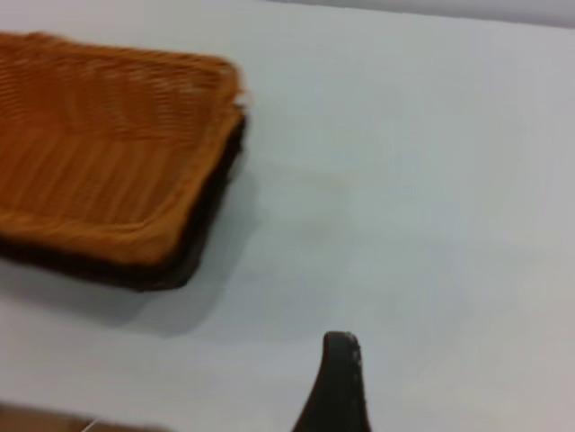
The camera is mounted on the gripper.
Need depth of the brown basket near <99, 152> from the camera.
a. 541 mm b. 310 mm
a
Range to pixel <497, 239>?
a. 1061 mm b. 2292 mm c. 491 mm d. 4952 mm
c
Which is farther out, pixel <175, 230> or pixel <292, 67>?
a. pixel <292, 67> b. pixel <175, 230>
a
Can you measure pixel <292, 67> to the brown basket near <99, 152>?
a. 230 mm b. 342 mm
a
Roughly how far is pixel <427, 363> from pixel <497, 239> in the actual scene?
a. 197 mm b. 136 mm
b
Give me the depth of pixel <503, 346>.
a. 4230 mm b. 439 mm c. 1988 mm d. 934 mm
b
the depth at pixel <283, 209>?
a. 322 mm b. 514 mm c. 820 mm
b
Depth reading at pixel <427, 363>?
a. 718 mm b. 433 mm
b
